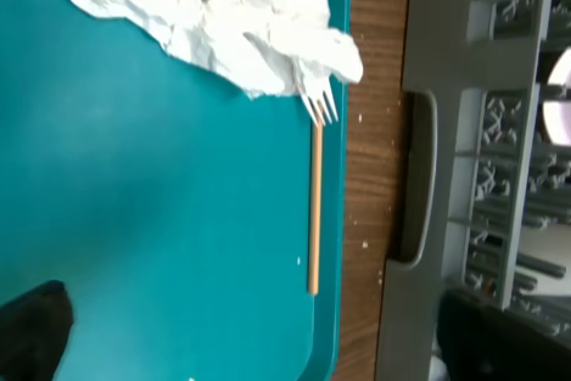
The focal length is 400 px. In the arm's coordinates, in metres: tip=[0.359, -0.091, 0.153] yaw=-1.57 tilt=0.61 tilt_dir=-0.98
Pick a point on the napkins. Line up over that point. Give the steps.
Napkins: at (218, 16)
Going straight down, the gripper lands at: (117, 187)
Error right in the image ≈ 0.049 m
Error up in the image ≈ 0.096 m
Image right, in the arm's axes = (cos(yaw), sin(yaw)) = (cos(-1.57), sin(-1.57)) = (0.001, -1.000)
Image up, in the arm's axes = (-sin(yaw), cos(yaw)) = (1.000, 0.001)
Move = error right · image right + error up · image up = 0.049 · (0.001, -1.000) + 0.096 · (1.000, 0.001) = (0.096, -0.049) m
New position = tip + move = (0.359, -0.091) + (0.096, -0.049) = (0.455, -0.140) m
Length of the move = √(0.096² + (-0.049)²) = 0.108 m
Lined up to begin with (within 0.02 m)? 0.108 ≥ 0.02, so no
